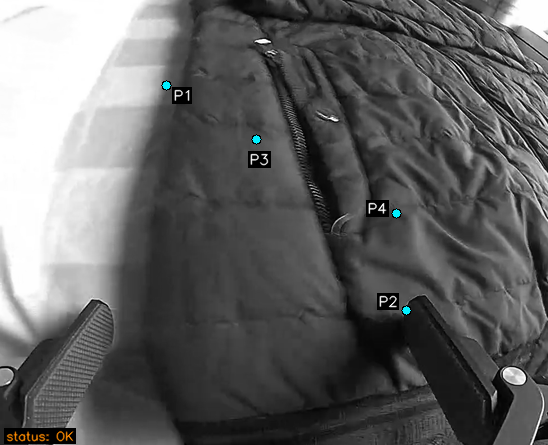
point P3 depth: 160 mm
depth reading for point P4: 143 mm
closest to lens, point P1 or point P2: point P2
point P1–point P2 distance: 192 mm
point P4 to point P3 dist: 72 mm
